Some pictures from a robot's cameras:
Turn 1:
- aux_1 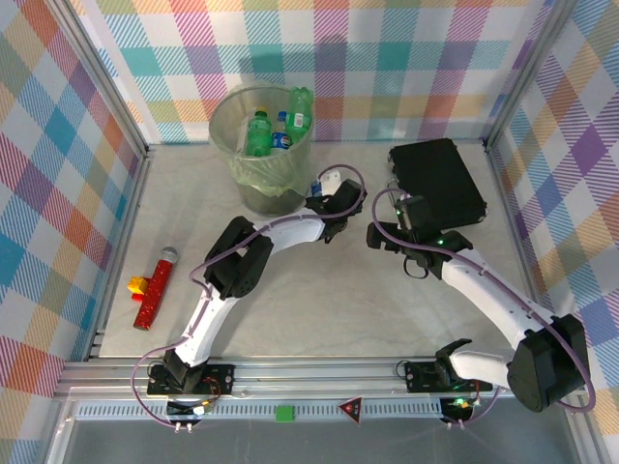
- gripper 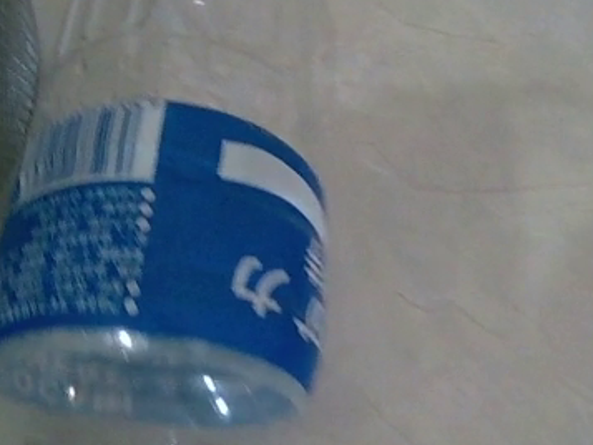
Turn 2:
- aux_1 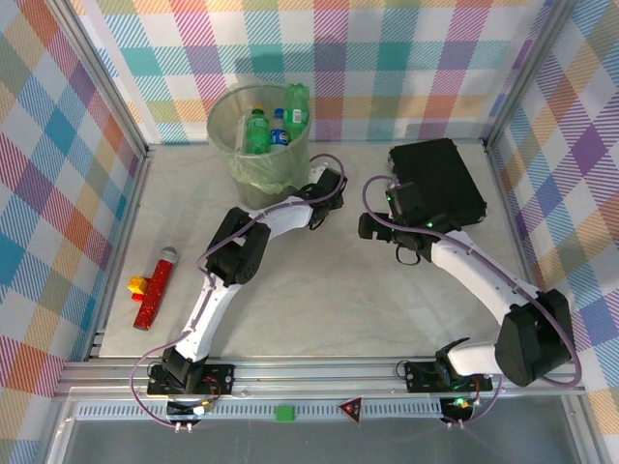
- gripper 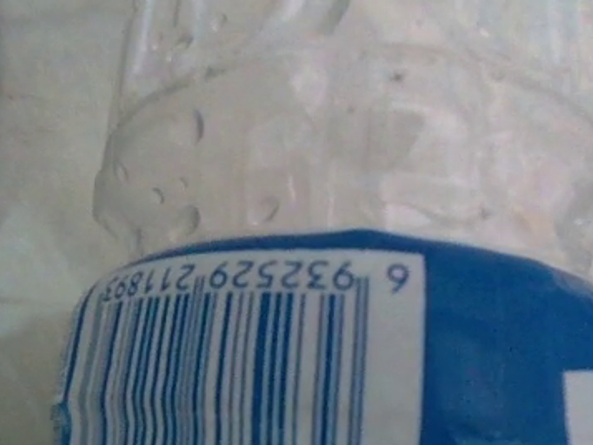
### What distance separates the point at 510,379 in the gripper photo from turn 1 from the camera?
About 16.6 centimetres.

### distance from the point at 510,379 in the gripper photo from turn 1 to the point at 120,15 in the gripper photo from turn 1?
About 12.7 centimetres.

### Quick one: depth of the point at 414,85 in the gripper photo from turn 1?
About 21.7 centimetres.

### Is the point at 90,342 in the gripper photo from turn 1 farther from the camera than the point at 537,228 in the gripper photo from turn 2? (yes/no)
No.

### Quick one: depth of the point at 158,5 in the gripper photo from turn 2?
About 12.8 centimetres.

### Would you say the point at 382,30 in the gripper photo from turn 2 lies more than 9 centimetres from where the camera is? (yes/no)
Yes.

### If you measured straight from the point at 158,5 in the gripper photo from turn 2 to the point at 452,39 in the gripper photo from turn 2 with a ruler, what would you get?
About 6.1 centimetres.

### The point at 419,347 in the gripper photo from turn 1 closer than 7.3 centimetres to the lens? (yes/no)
No.

